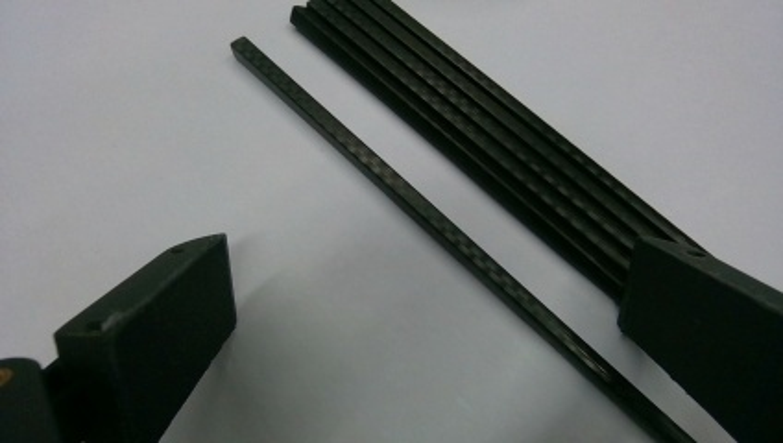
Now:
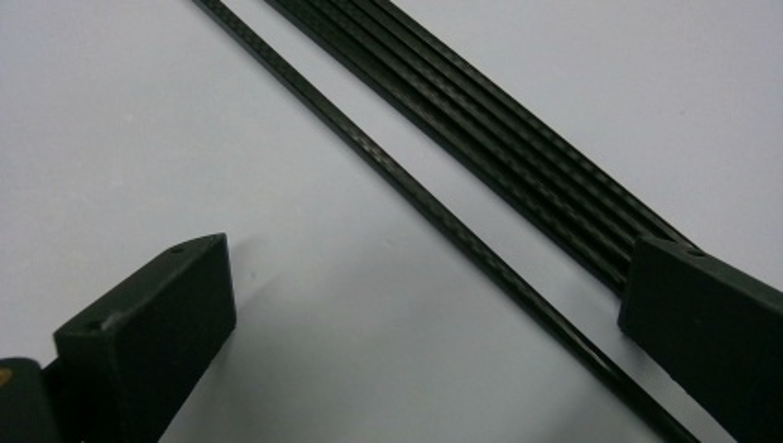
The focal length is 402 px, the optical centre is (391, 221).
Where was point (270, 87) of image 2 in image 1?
[388, 215]
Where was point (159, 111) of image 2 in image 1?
[257, 252]
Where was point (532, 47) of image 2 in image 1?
[684, 153]
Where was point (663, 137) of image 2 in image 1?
out of view
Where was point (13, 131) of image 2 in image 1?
[83, 284]
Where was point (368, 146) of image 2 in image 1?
[523, 301]
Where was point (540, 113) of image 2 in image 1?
[713, 246]
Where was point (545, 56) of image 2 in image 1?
[702, 165]
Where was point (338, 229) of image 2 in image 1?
[508, 423]
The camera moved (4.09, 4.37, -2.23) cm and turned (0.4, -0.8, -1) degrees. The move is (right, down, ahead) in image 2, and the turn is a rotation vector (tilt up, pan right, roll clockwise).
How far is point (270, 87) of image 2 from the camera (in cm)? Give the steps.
Same point in image 1: (388, 215)
Lens distortion: small
Corrected for the turn = (388, 215) rotated by (-0.4, 0.8, 1) degrees = (394, 218)
Disparity in y = 218 - 87 = 131 px
Pixels from centre = 218 - 221 = -3 px
Depth = (focal length * move down - pixels from centre * move ahead) / disparity = (402 * 4.37 - (-3) * (-2.23)) / 131 = (1756.74 - 6.69) / 131 = 1750.05 / 131 = 13.4 cm
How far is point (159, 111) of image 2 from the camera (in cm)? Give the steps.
Same point in image 1: (257, 252)
Lens distortion: small
Corrected for the turn = (257, 252) rotated by (-0.4, 0.8, 1) degrees = (263, 252)
Disparity in y = 252 - 111 = 141 px
Pixels from centre = 252 - 221 = 31 px
Depth = (focal length * move down - pixels from centre * move ahead) / disparity = (402 * 4.37 - 31 * (-2.23)) / 141 = (1756.74 - (-69.13)) / 141 = 1825.87 / 141 = 12.9 cm
